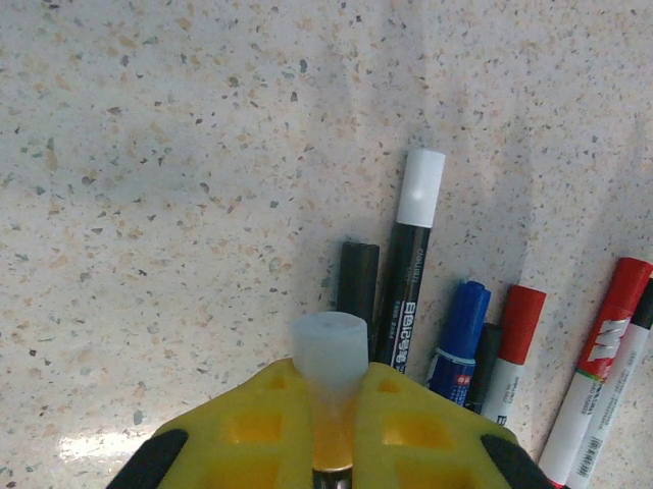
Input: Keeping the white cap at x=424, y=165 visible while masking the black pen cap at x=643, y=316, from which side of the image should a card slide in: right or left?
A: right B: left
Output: A
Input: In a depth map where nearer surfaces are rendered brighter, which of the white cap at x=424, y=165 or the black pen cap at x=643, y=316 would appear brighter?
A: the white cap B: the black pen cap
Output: A
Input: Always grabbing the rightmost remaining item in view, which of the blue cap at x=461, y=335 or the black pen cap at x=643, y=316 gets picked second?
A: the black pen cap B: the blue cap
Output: B
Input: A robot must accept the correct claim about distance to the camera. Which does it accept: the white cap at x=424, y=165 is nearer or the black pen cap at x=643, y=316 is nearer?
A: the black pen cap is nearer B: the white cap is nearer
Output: B
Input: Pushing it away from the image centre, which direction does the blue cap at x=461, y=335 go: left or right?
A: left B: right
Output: B
